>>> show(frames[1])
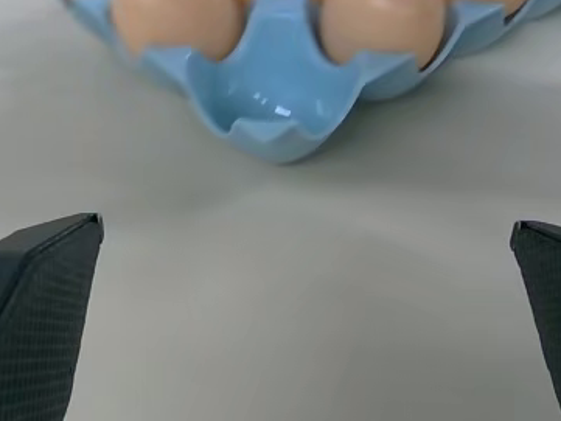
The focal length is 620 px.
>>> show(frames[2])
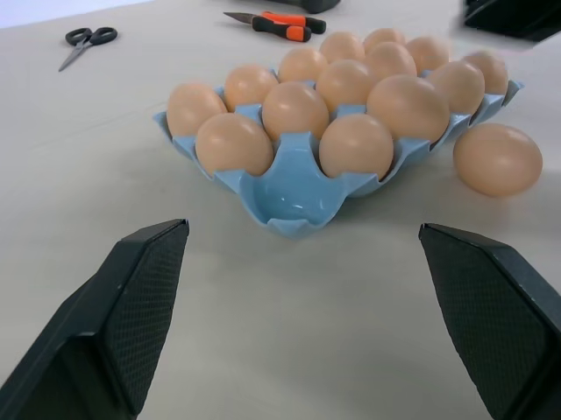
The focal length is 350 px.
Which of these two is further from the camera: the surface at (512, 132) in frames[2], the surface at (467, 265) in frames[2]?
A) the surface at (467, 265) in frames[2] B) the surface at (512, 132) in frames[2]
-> B
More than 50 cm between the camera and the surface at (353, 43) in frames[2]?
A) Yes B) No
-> B
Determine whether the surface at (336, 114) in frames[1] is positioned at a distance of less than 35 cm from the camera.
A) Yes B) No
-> A
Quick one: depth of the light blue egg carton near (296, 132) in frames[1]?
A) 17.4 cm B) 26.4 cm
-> A
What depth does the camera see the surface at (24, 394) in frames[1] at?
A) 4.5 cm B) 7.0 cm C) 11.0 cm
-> B
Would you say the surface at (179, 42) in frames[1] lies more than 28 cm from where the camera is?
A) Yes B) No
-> B
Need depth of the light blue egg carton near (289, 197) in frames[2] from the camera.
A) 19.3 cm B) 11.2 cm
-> A
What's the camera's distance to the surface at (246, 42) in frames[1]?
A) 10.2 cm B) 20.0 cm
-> B
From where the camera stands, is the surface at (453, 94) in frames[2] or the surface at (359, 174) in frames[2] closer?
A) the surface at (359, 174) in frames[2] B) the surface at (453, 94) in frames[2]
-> A
